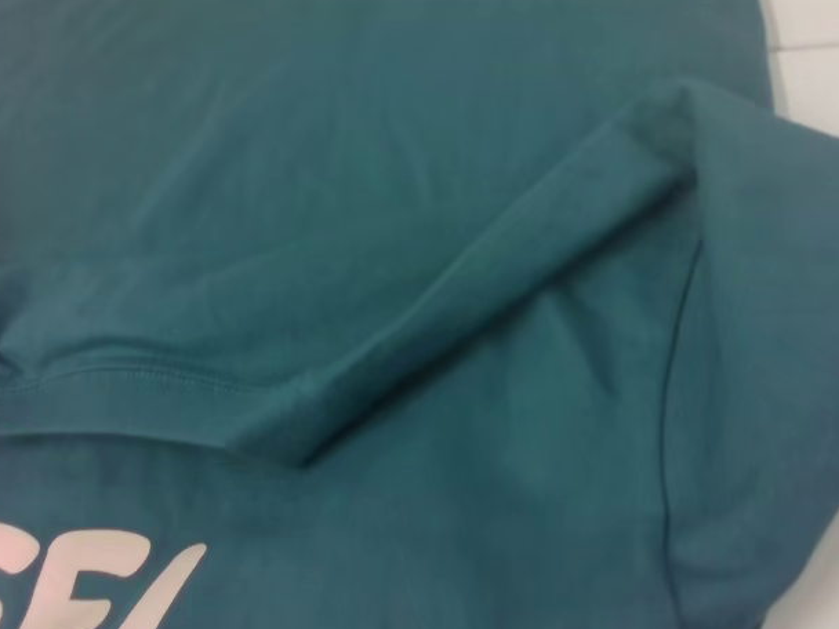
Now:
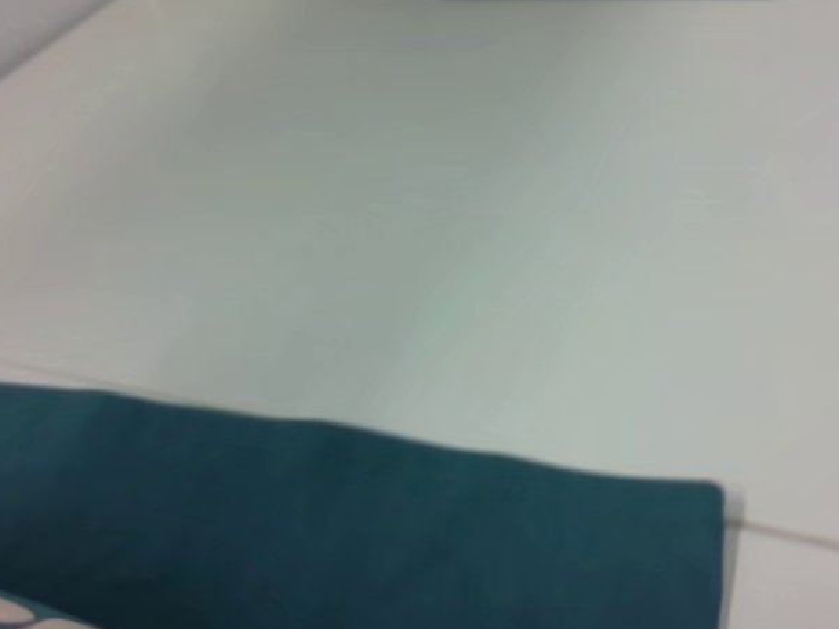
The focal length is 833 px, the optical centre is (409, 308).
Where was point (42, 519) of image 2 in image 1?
out of view
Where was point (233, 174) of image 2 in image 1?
out of view
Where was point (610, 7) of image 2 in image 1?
out of view
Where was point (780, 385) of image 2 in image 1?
out of view
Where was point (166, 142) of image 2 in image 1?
out of view
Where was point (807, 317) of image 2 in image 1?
out of view
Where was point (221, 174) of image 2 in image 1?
out of view
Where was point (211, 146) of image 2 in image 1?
out of view
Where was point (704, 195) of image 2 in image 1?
out of view
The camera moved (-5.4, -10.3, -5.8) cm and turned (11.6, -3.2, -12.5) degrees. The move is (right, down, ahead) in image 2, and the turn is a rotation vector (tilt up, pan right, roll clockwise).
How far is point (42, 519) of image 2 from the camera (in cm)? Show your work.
Same point in image 1: out of view, so can't triangulate
Estimated depth ~ 43.9 cm
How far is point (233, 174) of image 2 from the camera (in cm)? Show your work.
Same point in image 1: out of view, so can't triangulate
Estimated depth ~ 68.7 cm
